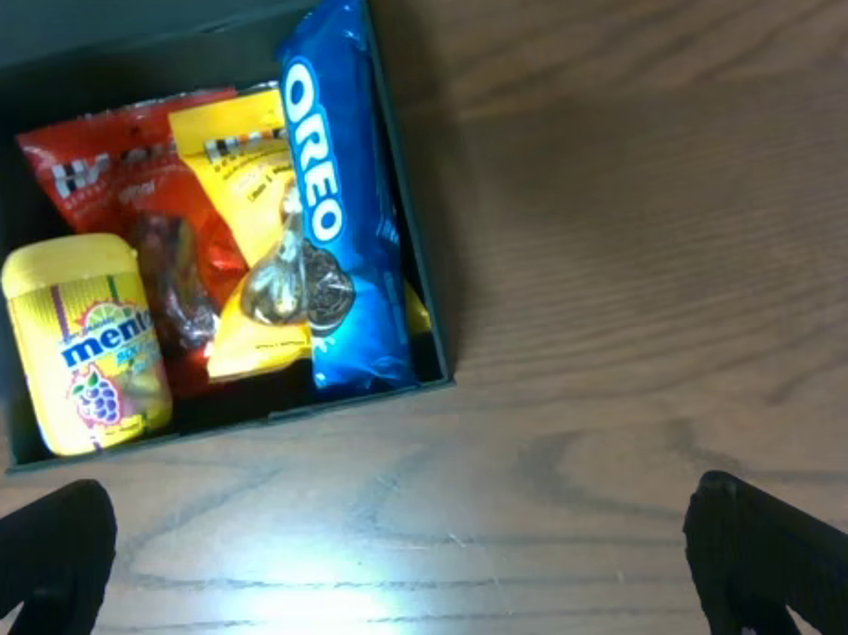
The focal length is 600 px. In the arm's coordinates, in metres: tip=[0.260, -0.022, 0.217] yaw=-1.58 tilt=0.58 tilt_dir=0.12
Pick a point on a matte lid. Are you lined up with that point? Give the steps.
Matte lid: pixel (52, 17)
Where the gripper would land: (430, 428)
Gap right in the picture ≈ -0.177 m
Gap up in the picture ≈ 0.194 m
Picture right, in the arm's axes = (cos(yaw), sin(yaw)) = (cos(-1.58), sin(-1.58)) = (-0.009, -1.000)
Picture up, in the arm's axes = (-sin(yaw), cos(yaw)) = (1.000, -0.009)
Move = gap right × picture right + gap up × picture up = -0.177 × (-0.009, -1.000) + 0.194 × (1.000, -0.009) = (0.196, 0.175) m
Goal = tip + move = (0.260, -0.022) + (0.196, 0.175) = (0.456, 0.153) m
Distance to move = √(0.196² + 0.175²) = 0.263 m
Lined up (within 0.02 m)? 0.263 ≥ 0.02, so no
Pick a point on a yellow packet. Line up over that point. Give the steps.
Yellow packet: pixel (230, 138)
Where the gripper would land: (430, 428)
Gap right in the picture ≈ -0.099 m
Gap up in the picture ≈ 0.145 m
Picture right, in the arm's axes = (cos(yaw), sin(yaw)) = (cos(-1.58), sin(-1.58)) = (-0.009, -1.000)
Picture up, in the arm's axes = (-sin(yaw), cos(yaw)) = (1.000, -0.009)
Move = gap right × picture right + gap up × picture up = -0.099 × (-0.009, -1.000) + 0.145 × (1.000, -0.009) = (0.146, 0.098) m
Goal = tip + move = (0.260, -0.022) + (0.146, 0.098) = (0.406, 0.076) m
Distance to move = √(0.146² + 0.098²) = 0.176 m
Lined up already (within 0.02 m)? 0.176 ≥ 0.02, so no
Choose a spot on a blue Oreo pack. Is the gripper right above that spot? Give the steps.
Blue Oreo pack: pixel (349, 222)
Where the gripper would land: (430, 428)
Gap right in the picture ≈ -0.031 m
Gap up in the picture ≈ 0.089 m
Picture right, in the arm's axes = (cos(yaw), sin(yaw)) = (cos(-1.58), sin(-1.58)) = (-0.009, -1.000)
Picture up, in the arm's axes = (-sin(yaw), cos(yaw)) = (1.000, -0.009)
Move = gap right × picture right + gap up × picture up = -0.031 × (-0.009, -1.000) + 0.089 × (1.000, -0.009) = (0.089, 0.030) m
Goal = tip + move = (0.260, -0.022) + (0.089, 0.030) = (0.349, 0.008) m
Distance to move = √(0.089² + 0.030²) = 0.094 m
Lined up (within 0.02 m)? 0.094 ≥ 0.02, so no
